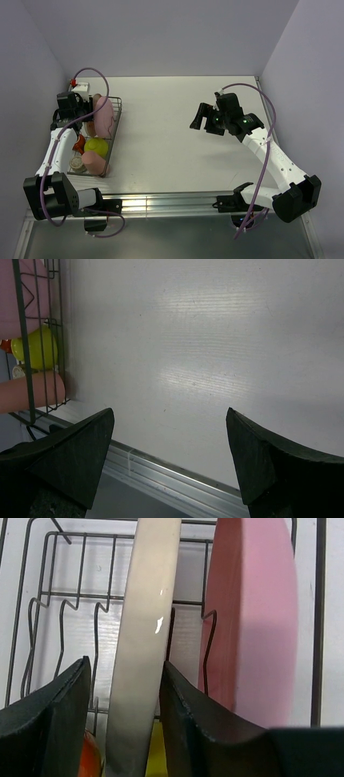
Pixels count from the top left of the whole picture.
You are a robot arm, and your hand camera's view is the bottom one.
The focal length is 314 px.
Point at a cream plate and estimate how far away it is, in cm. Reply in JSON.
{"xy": [149, 595], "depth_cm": 10.6}
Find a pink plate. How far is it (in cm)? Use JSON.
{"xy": [253, 611], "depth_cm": 10.6}
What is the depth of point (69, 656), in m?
0.328
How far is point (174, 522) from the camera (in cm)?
11.0
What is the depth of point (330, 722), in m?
0.295
